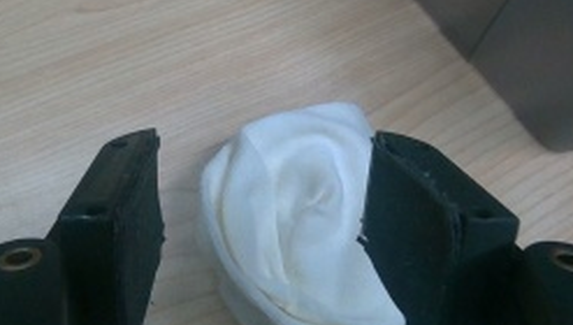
excess range of the spot at pixel x=98, y=15 relative to the cloth at x=295, y=226: 5.7 cm
deeper object, the box at x=539, y=17 vs the spot at pixel x=66, y=235: the box at x=539, y=17
the spot at pixel x=541, y=40 distance from lens: 19.0 cm
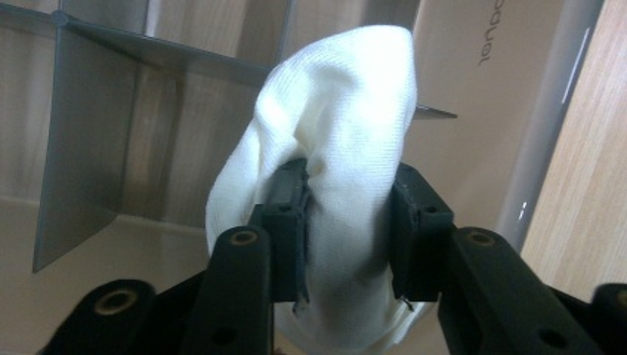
excess range of the spot at pixel x=181, y=74 relative to the spot at pixel x=90, y=148: 2.5 cm
deeper object, the spot at pixel x=623, y=138 vs the spot at pixel x=259, y=278: the spot at pixel x=623, y=138
the spot at pixel x=376, y=241 distance from lens: 8.9 cm
